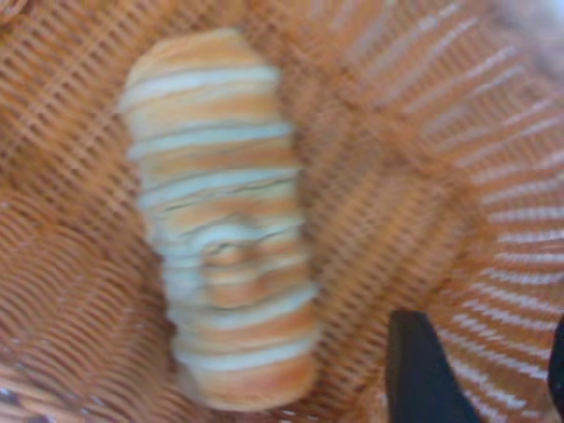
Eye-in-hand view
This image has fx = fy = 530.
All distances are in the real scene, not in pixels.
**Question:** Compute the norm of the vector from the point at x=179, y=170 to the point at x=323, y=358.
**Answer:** Around 11.7 centimeters, point to point.

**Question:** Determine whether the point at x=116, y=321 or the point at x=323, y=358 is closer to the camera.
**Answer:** I'd say the point at x=116, y=321.

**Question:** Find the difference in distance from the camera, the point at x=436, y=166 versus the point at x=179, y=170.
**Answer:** 6.2 centimeters more distance.

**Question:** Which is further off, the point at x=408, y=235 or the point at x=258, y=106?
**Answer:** The point at x=408, y=235 is further away.

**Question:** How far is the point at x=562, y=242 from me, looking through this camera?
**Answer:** 22.2 centimeters.

